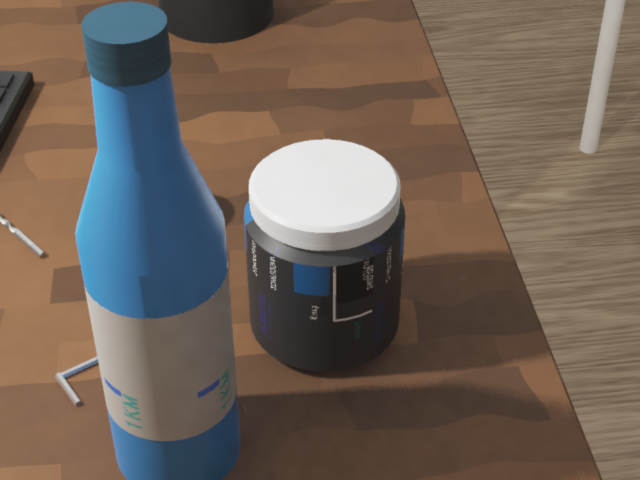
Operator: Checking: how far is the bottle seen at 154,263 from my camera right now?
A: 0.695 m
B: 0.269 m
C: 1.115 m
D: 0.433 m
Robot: D
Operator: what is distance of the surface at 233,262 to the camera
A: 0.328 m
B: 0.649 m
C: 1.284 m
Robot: B
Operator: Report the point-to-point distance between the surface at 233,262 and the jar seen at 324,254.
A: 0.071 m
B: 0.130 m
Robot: B
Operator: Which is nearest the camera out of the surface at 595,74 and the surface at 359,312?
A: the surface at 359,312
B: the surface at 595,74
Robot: A
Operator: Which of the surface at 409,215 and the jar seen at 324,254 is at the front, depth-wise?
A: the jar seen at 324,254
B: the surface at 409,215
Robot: A
